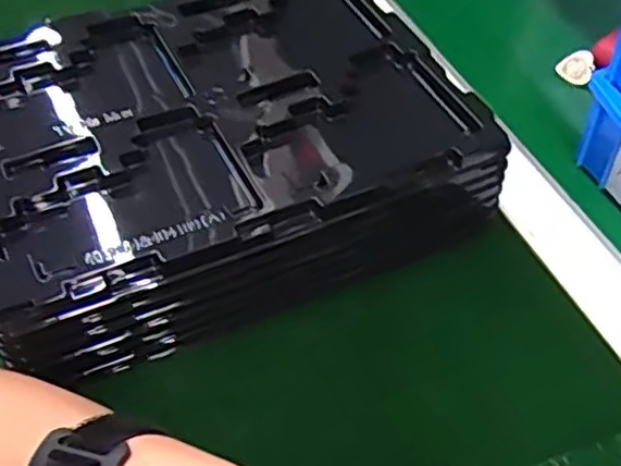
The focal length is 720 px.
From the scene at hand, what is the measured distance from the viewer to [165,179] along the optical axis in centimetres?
38.9

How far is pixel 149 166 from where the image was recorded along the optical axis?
0.394m

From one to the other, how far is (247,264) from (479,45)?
2.757ft

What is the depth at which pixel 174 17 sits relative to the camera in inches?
18.08

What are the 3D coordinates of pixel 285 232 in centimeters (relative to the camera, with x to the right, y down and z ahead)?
(-1.2, 0.0, 35.6)

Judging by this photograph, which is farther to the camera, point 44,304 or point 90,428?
point 44,304

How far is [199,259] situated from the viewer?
13.30 inches

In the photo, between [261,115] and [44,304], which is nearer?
[44,304]

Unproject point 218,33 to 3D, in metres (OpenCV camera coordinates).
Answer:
(-0.057, -0.121, 0.463)

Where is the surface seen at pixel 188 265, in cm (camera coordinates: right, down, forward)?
(-5.6, 1.5, 33.5)

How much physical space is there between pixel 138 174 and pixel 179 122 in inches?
1.61

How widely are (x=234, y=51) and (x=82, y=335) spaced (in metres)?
0.214

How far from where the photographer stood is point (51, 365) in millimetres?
338

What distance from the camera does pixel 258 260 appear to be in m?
0.357

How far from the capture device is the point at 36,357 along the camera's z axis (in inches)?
13.01

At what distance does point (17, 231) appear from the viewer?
35.7 cm

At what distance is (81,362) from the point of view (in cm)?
34.6

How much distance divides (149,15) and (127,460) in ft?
0.967

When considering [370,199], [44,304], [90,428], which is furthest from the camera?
[370,199]

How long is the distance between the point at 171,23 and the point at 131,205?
137 millimetres

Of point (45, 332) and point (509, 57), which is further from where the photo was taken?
point (509, 57)

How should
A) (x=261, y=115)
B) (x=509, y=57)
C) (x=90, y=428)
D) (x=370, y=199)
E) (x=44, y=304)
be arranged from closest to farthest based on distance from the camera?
(x=90, y=428)
(x=44, y=304)
(x=370, y=199)
(x=261, y=115)
(x=509, y=57)
